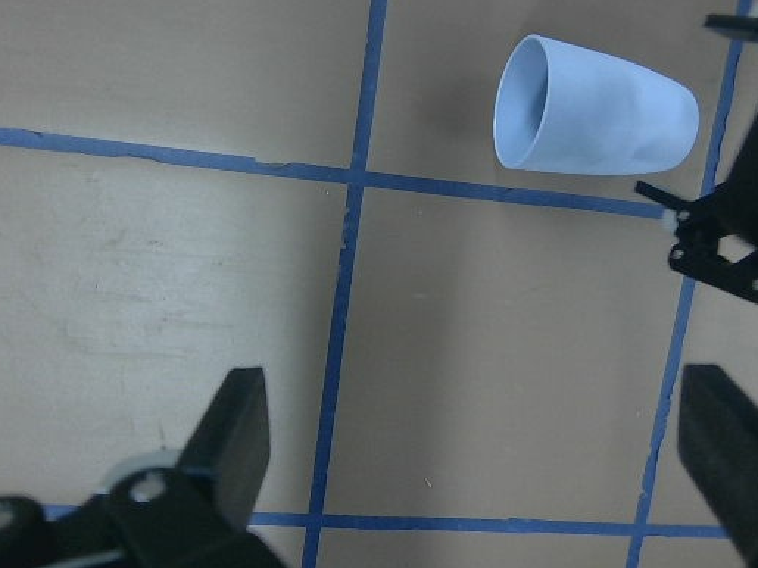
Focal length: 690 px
<question>Quick check: the cup at pixel (x=579, y=111) wider than 1.9 inches? Write 1 for yes and 0 for no.</question>
<answer>1</answer>
<question>longest dimension the cup at pixel (x=579, y=111)
In inches, please.</question>
<answer>4.7 inches</answer>
<question>Find the depth of the cup at pixel (x=579, y=111). In inches, please.</question>
<answer>14.8 inches</answer>
